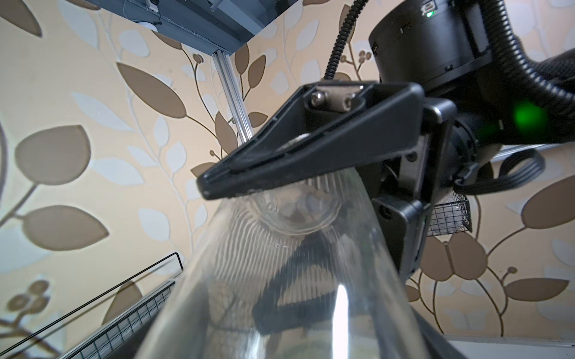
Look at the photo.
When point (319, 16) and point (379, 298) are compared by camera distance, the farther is point (319, 16).
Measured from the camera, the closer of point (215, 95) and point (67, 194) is point (67, 194).
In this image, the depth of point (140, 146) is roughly 0.398 meters.
